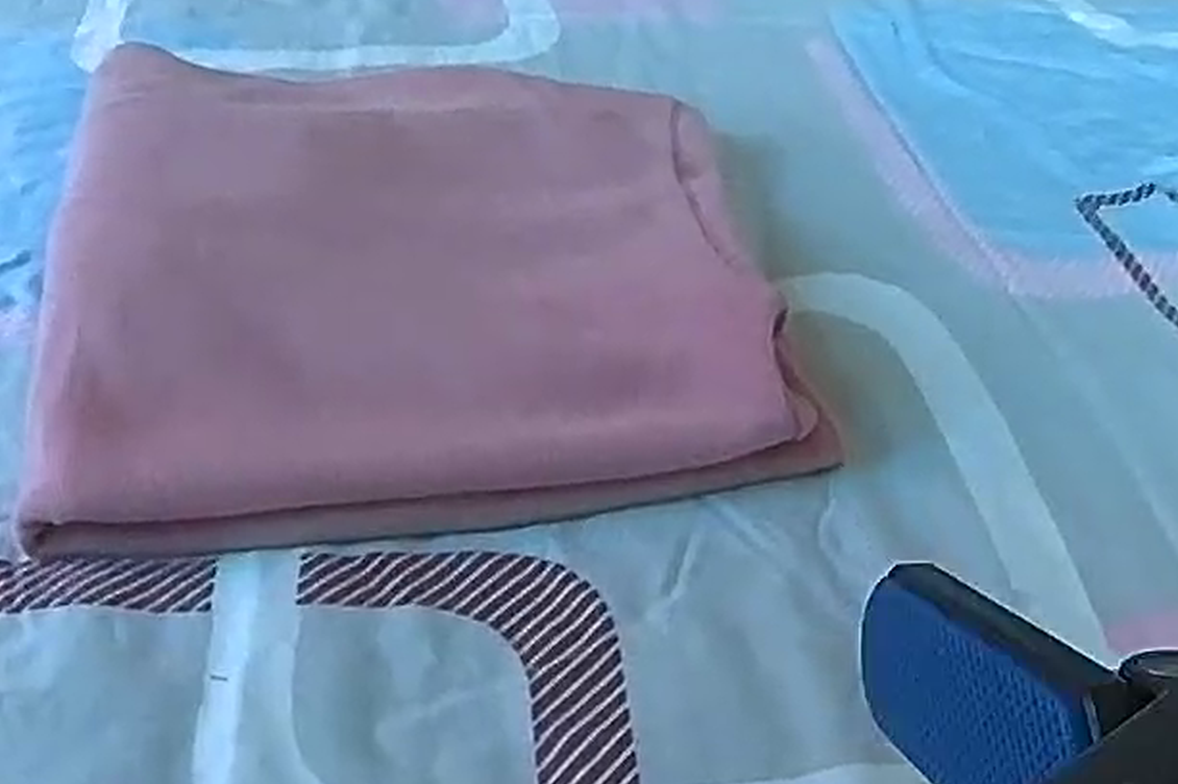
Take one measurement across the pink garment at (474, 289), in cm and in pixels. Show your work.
Physical span ≈ 23.8 cm
Edges: (40, 302), (770, 281)
Span in pixels = sqrt((770 - 40)^2 + (302 - 281)^2) = 730 px
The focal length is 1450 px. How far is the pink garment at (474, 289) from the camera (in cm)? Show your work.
Distance from the camera = focal length * physical span / span in pixels = 1450 * 23.8 / 730 = 47.3 cm
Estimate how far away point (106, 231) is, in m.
0.48
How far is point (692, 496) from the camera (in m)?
0.43
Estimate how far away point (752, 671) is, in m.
0.36
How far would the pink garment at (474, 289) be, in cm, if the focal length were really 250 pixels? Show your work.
Distance from the camera = focal length * physical span / span in pixels = 250 * 23.8 / 730 = 8.2 cm
